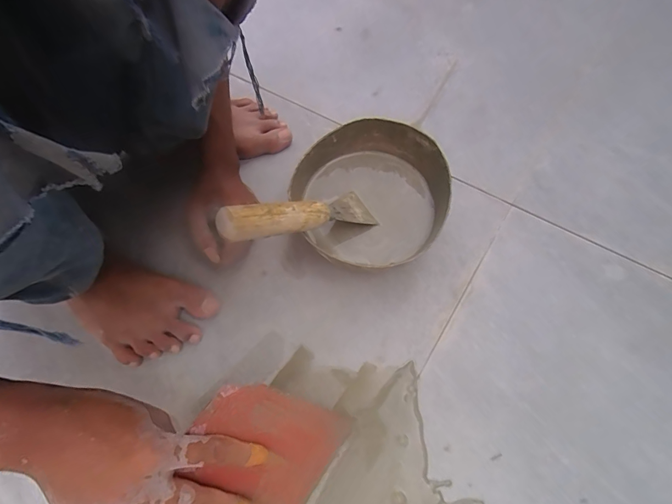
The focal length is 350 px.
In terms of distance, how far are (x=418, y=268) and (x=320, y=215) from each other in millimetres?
143

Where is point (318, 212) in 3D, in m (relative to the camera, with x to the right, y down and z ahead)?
(-0.018, -0.041, 0.373)

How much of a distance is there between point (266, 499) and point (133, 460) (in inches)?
5.07

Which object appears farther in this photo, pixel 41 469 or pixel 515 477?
pixel 515 477

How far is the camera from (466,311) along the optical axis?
409 millimetres

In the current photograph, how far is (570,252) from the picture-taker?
1.413 ft

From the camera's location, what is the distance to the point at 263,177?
0.507m

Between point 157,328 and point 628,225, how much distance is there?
0.581 m

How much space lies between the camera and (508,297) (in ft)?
1.359

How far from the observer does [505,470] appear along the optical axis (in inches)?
13.64

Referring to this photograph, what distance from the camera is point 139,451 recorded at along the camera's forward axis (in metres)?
0.235

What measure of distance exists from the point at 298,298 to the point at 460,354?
19.4 cm

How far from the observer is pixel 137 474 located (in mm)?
230

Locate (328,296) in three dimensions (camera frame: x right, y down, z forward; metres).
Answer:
(-0.009, 0.053, 0.423)

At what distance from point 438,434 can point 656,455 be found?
0.209 meters

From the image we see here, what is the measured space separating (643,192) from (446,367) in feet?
1.182

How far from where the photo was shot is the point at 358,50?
58.2cm

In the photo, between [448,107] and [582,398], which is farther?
[448,107]

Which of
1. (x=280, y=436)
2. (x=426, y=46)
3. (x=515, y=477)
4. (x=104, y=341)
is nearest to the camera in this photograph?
(x=280, y=436)

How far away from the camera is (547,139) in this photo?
0.492 meters

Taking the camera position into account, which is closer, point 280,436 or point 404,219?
point 280,436

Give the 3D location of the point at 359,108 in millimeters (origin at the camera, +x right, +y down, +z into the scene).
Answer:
(35, -217, 537)

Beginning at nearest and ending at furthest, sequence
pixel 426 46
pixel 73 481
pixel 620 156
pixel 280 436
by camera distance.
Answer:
pixel 73 481, pixel 280 436, pixel 620 156, pixel 426 46
